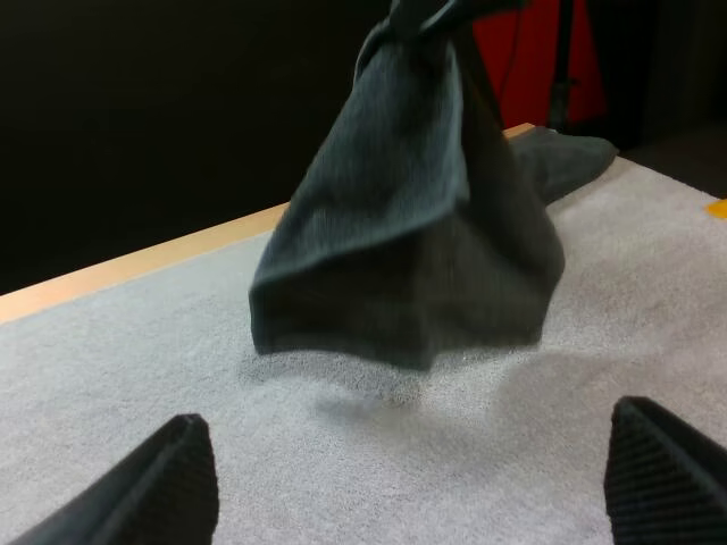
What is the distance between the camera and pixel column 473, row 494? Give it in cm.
About 47.4 centimeters
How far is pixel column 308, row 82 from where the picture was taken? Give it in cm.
About 120.6 centimeters
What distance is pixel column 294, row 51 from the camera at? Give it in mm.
About 1173 millimeters
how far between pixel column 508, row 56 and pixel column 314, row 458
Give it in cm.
About 127.9 centimeters
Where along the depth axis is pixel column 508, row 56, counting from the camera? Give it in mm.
About 1563 millimeters
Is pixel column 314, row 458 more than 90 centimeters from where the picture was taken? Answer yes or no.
No
